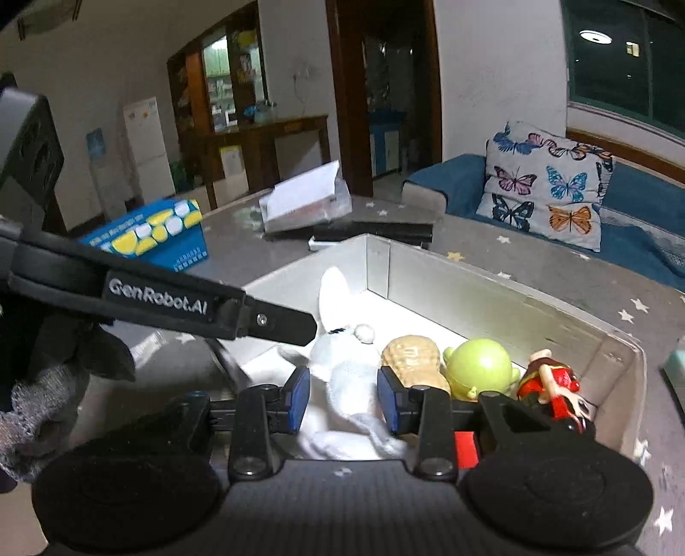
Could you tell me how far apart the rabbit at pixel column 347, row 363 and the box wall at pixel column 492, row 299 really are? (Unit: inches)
6.3 inches
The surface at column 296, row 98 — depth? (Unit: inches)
90.9 inches
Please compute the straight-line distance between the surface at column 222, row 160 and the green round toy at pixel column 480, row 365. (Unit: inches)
170.1 inches
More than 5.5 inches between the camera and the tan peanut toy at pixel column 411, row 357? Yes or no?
yes
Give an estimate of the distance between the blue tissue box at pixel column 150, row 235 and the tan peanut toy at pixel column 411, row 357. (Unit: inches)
14.5 inches
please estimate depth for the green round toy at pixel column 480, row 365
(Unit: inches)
7.4 inches
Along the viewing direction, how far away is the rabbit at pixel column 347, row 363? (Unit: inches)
5.3 inches
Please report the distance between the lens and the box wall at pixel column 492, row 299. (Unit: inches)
9.4 inches
